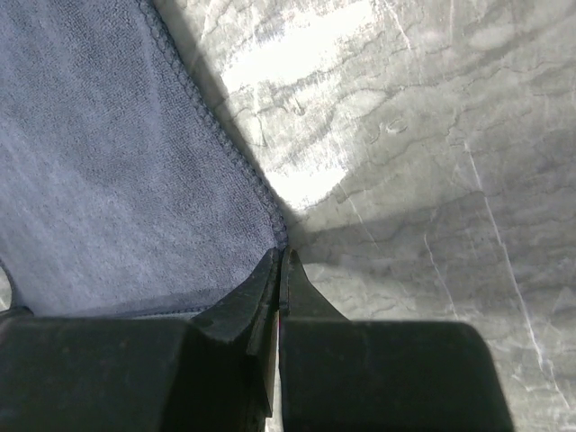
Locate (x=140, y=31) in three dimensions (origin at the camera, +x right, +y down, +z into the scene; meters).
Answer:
(-0.061, -0.072, 0.139)

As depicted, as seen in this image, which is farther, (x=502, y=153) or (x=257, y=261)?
(x=257, y=261)

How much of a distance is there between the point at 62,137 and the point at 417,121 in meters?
0.181

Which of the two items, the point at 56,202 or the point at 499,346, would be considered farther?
the point at 56,202

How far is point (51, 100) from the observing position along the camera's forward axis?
180 mm

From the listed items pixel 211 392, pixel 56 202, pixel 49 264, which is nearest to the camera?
pixel 211 392

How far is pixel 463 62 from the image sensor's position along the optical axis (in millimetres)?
97

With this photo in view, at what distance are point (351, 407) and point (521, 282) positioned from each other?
0.371 feet

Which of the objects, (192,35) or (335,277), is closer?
(192,35)

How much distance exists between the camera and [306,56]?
11.6 cm

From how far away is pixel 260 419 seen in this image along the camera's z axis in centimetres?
7.7

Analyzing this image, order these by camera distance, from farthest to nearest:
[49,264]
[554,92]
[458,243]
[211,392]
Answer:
1. [49,264]
2. [458,243]
3. [554,92]
4. [211,392]

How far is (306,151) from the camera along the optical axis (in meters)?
0.132

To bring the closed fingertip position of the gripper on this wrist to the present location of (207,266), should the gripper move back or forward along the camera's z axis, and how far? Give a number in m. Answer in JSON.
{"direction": "forward", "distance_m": 0.033}

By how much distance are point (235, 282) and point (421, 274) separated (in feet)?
0.296

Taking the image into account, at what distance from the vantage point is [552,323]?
119mm

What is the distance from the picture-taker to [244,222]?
158 mm

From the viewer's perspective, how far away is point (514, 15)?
8.8 centimetres

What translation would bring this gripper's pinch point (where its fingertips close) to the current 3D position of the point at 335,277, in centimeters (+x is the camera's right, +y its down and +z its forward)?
(2.3, 0.9, 0.3)

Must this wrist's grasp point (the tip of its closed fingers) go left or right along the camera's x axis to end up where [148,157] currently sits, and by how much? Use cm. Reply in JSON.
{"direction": "left", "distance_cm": 6.3}

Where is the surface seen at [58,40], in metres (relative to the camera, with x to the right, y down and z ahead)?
(-0.109, -0.080, 0.161)

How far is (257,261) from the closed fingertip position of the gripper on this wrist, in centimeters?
2.0

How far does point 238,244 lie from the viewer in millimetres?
165

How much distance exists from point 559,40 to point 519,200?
43 millimetres

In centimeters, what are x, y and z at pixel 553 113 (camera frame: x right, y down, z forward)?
(6.9, -2.7, 9.3)

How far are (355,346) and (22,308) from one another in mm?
388

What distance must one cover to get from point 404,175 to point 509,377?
0.091 m
